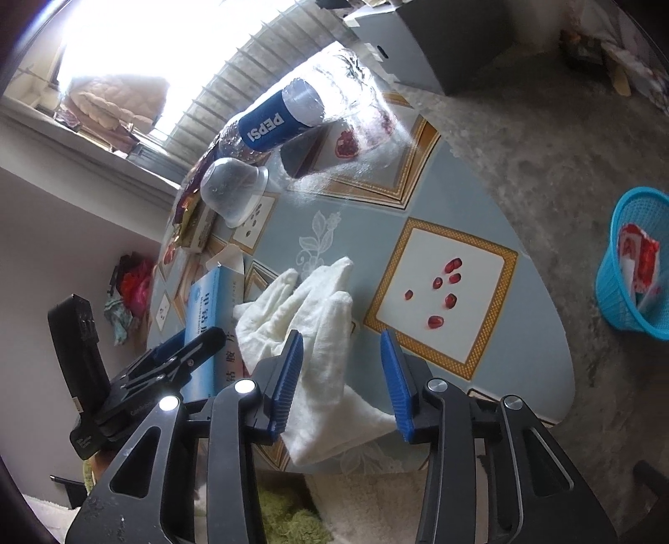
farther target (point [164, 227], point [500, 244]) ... point [164, 227]
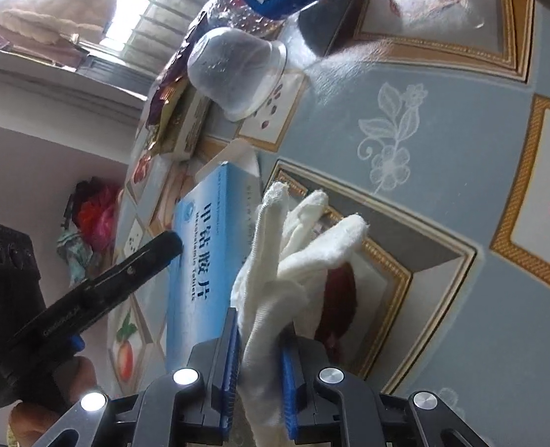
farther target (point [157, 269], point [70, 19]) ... point [70, 19]
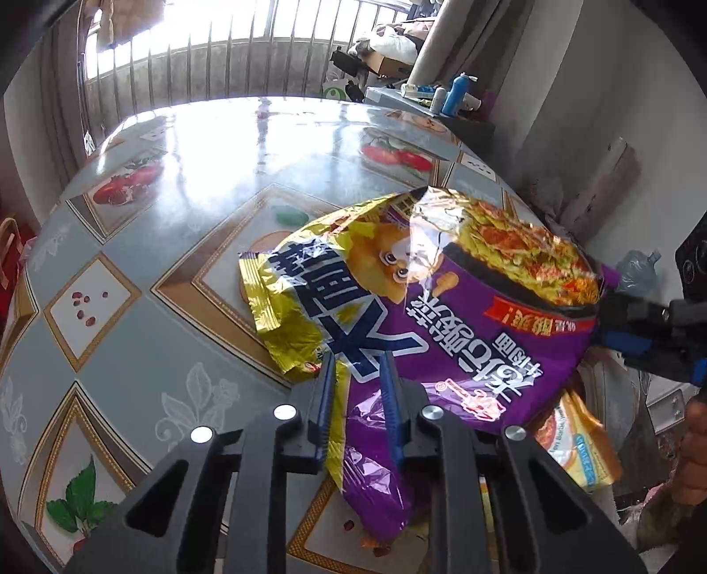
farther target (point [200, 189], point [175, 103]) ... point [175, 103]
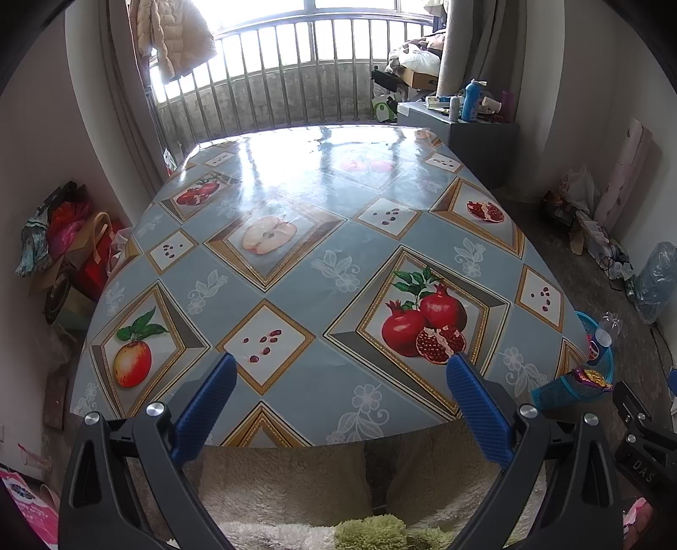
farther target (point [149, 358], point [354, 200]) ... point [354, 200]
